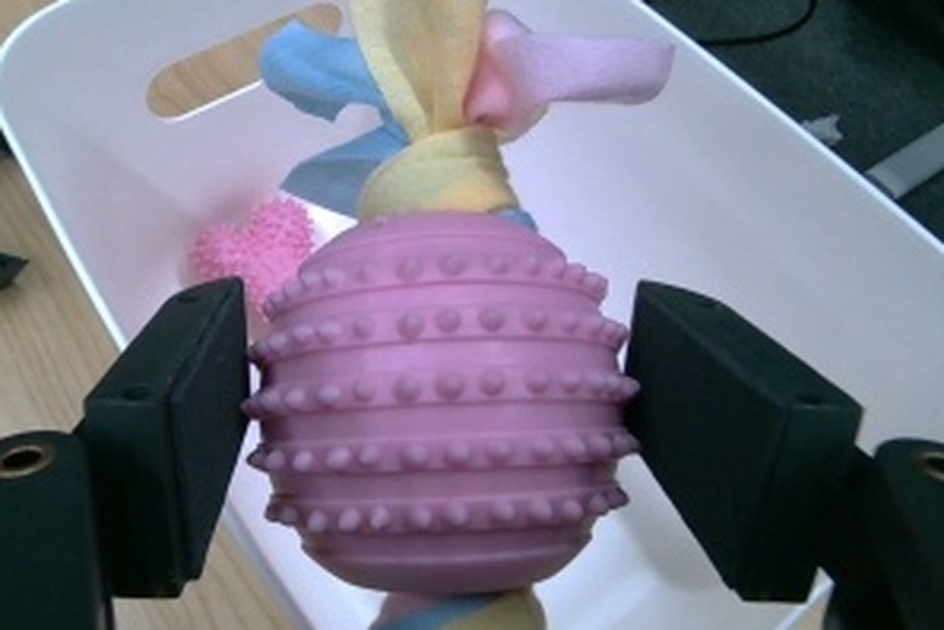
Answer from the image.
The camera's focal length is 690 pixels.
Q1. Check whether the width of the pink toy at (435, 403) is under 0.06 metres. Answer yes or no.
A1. Yes

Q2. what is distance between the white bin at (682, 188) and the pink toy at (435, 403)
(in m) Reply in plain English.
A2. Around 0.192 metres, point to point.

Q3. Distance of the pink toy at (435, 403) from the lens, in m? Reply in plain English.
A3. 0.076 metres or so.

